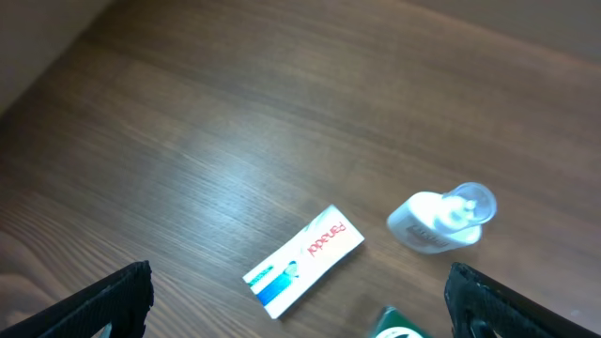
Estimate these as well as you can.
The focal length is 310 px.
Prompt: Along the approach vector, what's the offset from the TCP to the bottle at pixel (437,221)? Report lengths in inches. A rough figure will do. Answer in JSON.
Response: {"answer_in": 5}

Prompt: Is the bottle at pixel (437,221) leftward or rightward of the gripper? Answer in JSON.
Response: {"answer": "right"}

